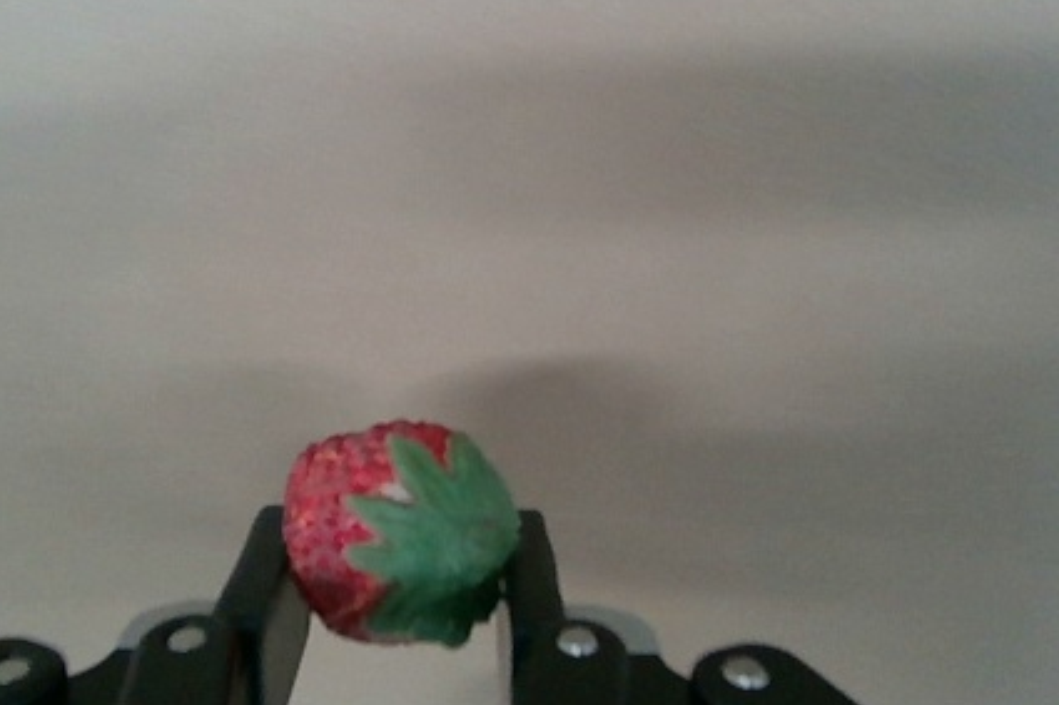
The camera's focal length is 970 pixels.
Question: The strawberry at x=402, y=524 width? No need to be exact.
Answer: 34 millimetres

